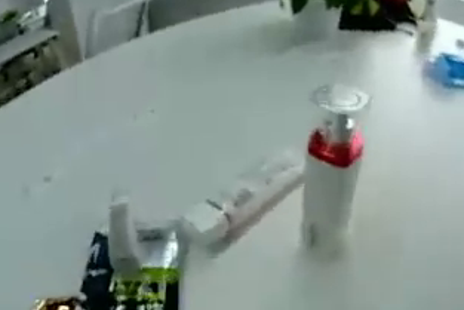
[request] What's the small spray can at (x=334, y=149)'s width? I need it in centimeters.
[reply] 4.0
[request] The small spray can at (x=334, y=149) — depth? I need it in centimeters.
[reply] 22.7
